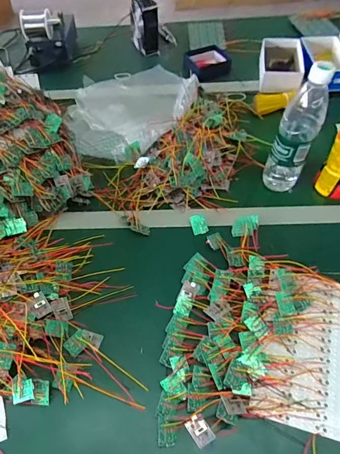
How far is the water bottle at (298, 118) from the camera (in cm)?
60.9
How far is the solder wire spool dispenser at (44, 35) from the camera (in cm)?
100.2
